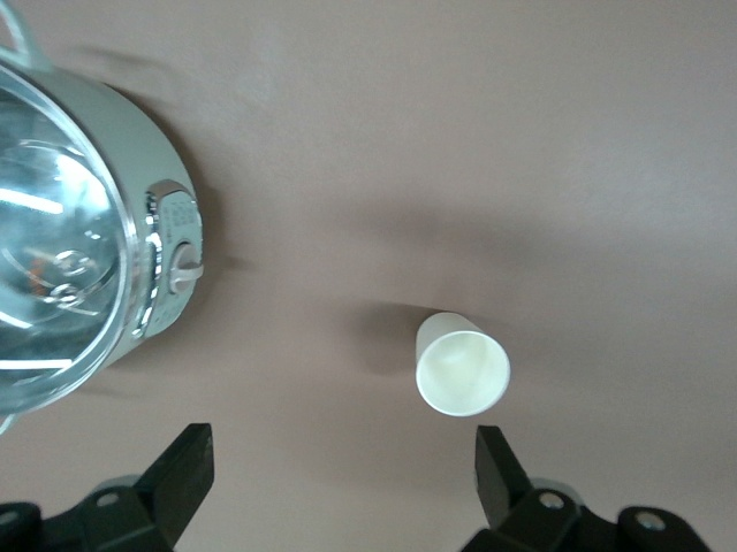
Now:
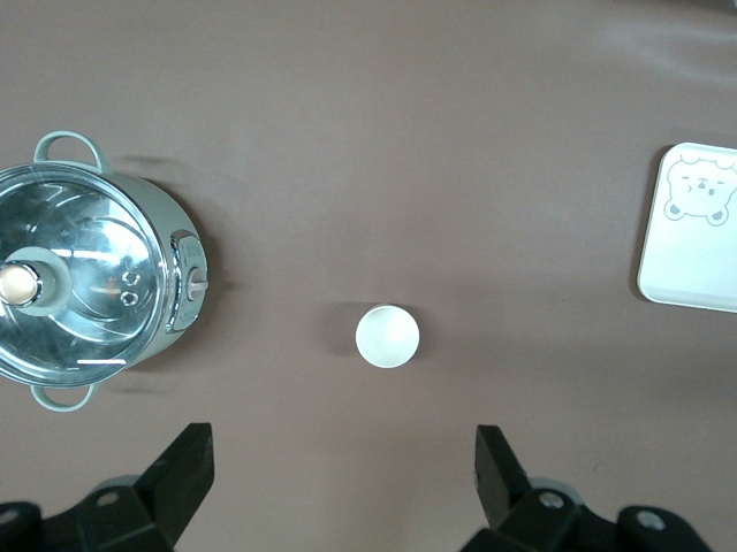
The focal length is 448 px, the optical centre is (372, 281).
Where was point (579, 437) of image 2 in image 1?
[668, 503]
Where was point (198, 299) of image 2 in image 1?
[186, 291]
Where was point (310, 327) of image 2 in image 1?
[342, 332]
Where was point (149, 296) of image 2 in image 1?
[111, 274]
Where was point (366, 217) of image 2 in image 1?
[444, 188]
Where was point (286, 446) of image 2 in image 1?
[291, 479]
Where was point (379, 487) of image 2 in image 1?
[405, 536]
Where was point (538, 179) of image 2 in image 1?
[699, 162]
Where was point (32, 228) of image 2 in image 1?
out of view
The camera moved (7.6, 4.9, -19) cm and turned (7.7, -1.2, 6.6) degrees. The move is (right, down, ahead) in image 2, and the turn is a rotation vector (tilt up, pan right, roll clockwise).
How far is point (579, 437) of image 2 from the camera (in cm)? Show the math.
Same point in image 1: (668, 503)
Lens distortion: small
Corrected for the turn = (668, 503) rotated by (-7.7, 1.2, -6.6) degrees = (735, 547)
Disparity in x = 735 - 579 = 156 px
Pixels from centre = 735 - 372 = 363 px
Depth = (focal length * move right - pixels from centre * move ahead) / disparity = (448 * 7.6 - 363 * (-19)) / 156 = (3404.8 - (-6897)) / 156 = 10301.8 / 156 = 66.0 cm
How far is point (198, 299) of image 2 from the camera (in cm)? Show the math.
Same point in image 1: (186, 291)
Lens distortion: small
Corrected for the turn = (186, 291) rotated by (-7.7, 1.2, -6.6) degrees = (200, 372)
Disparity in y = 372 - 299 = 73 px
Pixels from centre = 372 - 281 = 91 px
Depth = (focal length * move down - pixels from centre * move ahead) / disparity = (448 * 4.9 - 91 * (-19)) / 73 = (2195.2 - (-1729)) / 73 = 3924.2 / 73 = 53.8 cm
